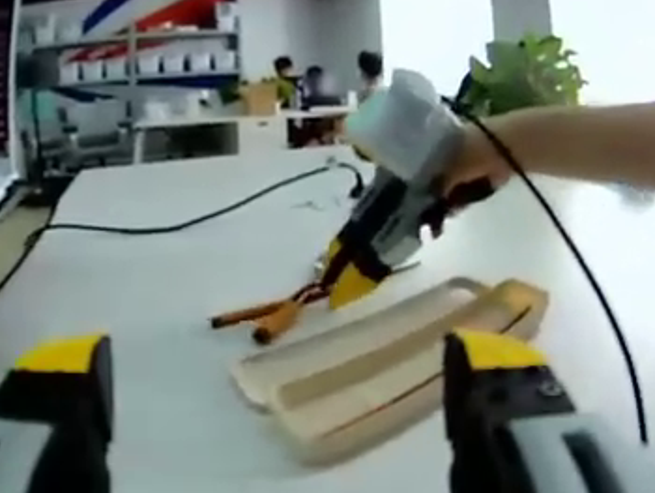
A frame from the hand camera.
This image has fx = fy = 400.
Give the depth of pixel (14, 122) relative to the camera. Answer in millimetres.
283

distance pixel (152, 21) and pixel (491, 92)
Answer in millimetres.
4824

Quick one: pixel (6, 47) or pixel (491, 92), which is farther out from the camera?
pixel (491, 92)

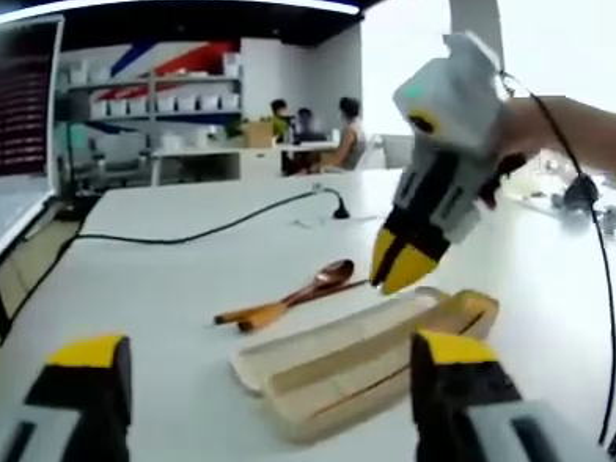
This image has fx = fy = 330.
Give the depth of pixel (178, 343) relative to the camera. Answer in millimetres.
264

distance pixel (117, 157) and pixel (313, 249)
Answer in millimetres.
4691

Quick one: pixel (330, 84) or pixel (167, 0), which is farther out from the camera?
pixel (330, 84)

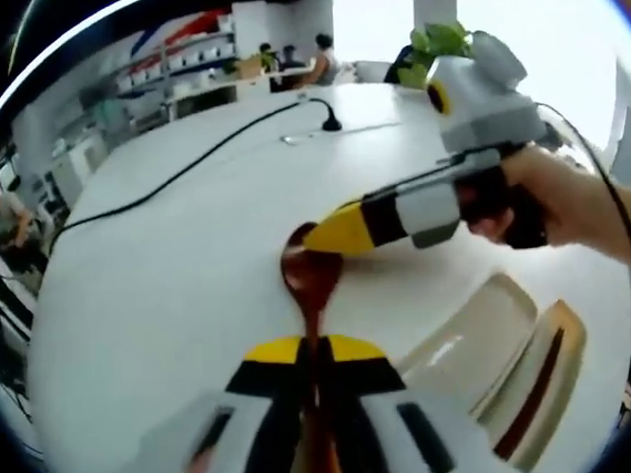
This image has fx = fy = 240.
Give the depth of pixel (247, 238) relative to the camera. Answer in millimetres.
183

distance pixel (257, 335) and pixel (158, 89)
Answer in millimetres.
4888

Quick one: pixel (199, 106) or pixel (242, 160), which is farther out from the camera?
pixel (199, 106)

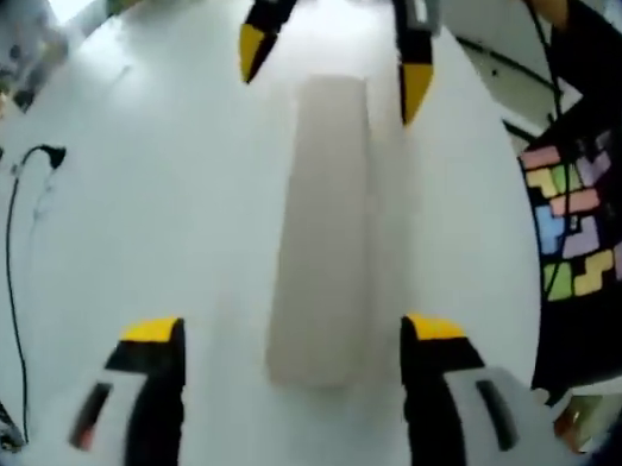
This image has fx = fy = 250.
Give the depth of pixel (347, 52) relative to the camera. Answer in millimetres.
245

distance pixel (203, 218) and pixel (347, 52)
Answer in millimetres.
256

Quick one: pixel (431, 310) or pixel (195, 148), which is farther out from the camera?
pixel (195, 148)

